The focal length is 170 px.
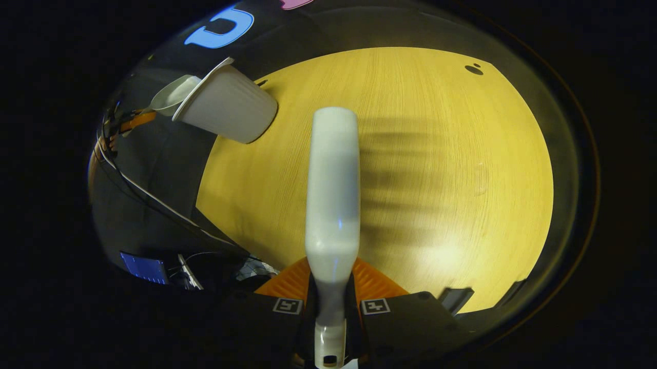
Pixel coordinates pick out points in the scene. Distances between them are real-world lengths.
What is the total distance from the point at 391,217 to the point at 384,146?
0.12m

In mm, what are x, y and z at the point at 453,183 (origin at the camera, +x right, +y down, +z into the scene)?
(168, -8, 176)

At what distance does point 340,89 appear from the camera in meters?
0.28

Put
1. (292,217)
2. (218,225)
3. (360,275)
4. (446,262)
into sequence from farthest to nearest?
1. (218,225)
2. (292,217)
3. (446,262)
4. (360,275)

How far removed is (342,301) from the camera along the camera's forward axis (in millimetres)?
87

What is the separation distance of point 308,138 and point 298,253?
233 mm

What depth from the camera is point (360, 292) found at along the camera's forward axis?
79 mm

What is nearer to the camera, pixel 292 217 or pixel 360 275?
pixel 360 275

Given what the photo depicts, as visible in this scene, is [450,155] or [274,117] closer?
[450,155]

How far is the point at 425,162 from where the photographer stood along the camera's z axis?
0.20 meters

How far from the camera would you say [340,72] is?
0.28 meters

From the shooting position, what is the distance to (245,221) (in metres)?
0.33

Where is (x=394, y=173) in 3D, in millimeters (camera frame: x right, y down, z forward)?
(90, -23, 214)

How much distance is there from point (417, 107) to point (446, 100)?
65mm

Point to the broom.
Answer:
(332, 195)

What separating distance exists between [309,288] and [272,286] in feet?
0.08

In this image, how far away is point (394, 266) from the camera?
0.19 meters

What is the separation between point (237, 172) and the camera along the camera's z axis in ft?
1.22
